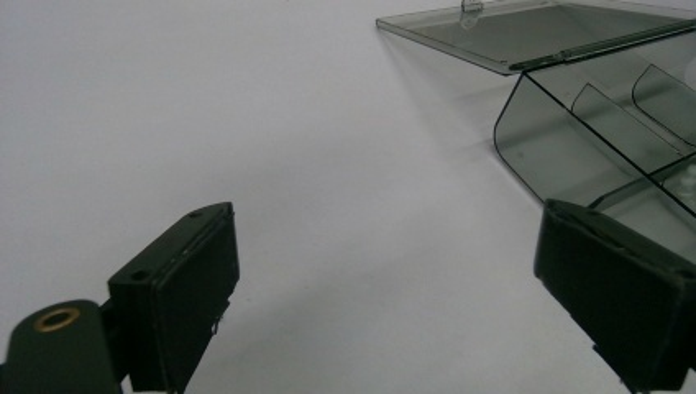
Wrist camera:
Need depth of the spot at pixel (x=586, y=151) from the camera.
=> 0.139 m or so.
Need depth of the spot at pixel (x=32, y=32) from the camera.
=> 0.205 m or so.
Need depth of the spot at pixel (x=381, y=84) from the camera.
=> 0.211 m or so.
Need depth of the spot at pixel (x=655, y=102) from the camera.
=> 0.227 m or so.
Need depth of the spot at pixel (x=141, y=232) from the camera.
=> 0.138 m or so.
